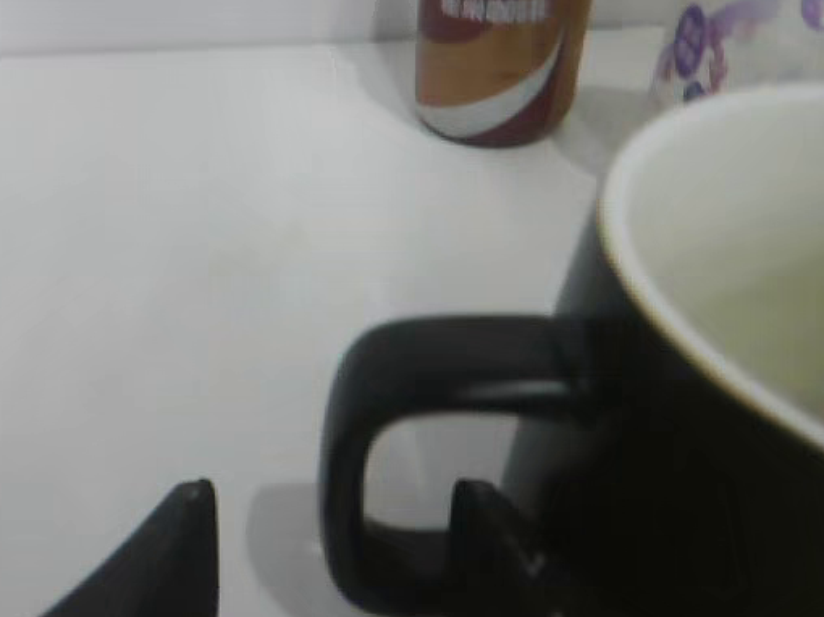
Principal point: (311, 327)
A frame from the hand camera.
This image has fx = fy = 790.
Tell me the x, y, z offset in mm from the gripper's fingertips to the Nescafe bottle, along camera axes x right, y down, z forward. 56, -123, 129
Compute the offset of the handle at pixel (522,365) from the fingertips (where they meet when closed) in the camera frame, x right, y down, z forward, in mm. 22, -31, -26
